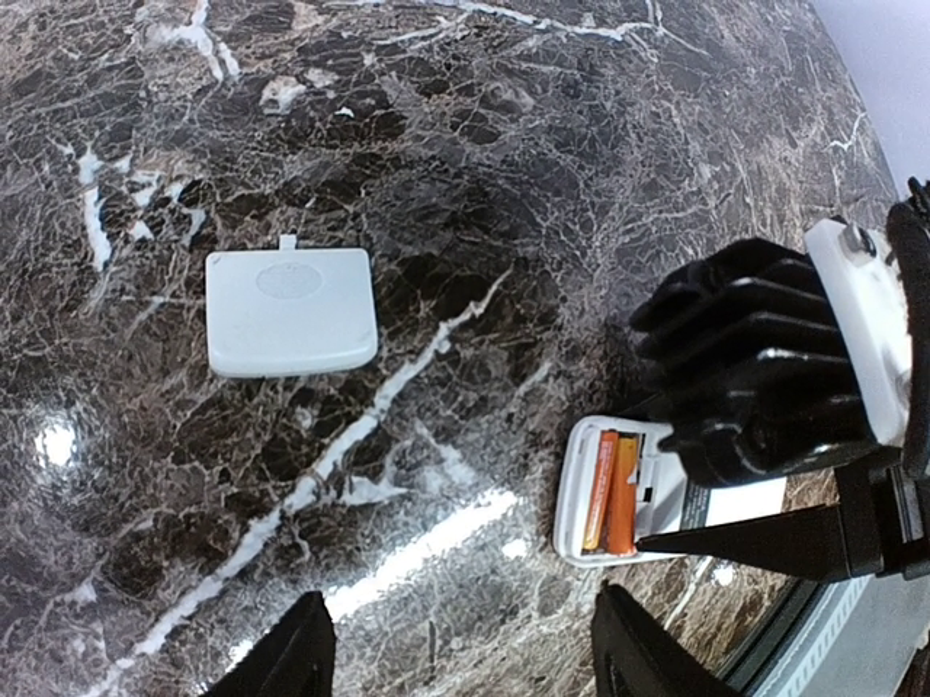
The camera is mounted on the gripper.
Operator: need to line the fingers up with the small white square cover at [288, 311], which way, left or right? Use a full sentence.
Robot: With respect to the fingers, the small white square cover at [288, 311] is located on the left.
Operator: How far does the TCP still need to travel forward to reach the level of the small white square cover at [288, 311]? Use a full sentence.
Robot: For the fingertips to be even with the small white square cover at [288, 311], the arm must advance 6.5 centimetres.
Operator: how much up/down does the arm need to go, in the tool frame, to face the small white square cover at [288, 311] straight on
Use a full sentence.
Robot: In the end effector's frame, the small white square cover at [288, 311]'s up/down displacement from the approach line is 4.2 centimetres up.
